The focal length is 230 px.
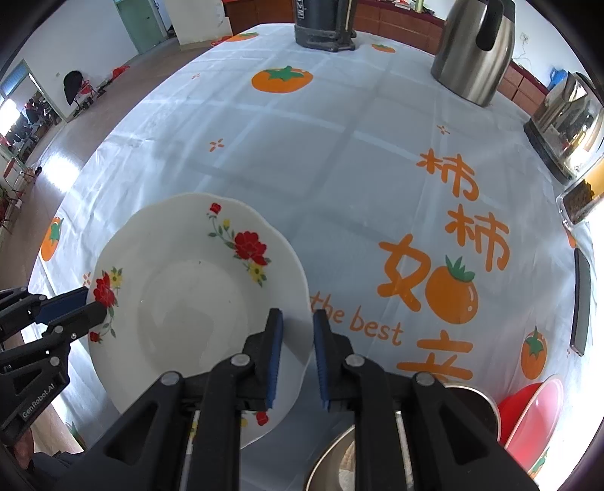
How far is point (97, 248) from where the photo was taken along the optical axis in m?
0.20

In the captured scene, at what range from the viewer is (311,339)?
115mm

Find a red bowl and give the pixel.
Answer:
(535, 411)

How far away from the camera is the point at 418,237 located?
0.17m

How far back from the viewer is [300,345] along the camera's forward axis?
0.12m

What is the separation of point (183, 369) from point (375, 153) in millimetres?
256

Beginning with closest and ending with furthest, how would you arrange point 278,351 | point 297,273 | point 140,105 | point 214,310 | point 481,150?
1. point 278,351
2. point 297,273
3. point 214,310
4. point 481,150
5. point 140,105

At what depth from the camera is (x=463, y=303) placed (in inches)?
6.08

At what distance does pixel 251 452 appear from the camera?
0.13 m

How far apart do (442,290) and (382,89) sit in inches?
10.98

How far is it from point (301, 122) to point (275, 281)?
188mm

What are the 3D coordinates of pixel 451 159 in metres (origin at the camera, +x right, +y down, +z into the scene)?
(0.177, -0.112, 0.201)

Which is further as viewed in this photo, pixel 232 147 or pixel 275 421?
pixel 232 147

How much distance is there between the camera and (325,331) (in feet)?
0.32

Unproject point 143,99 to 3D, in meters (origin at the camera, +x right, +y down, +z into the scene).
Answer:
(-0.301, -0.314, 0.301)

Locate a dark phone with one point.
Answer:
(581, 302)

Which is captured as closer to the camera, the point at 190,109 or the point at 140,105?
the point at 190,109

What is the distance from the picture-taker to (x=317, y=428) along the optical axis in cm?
13.5
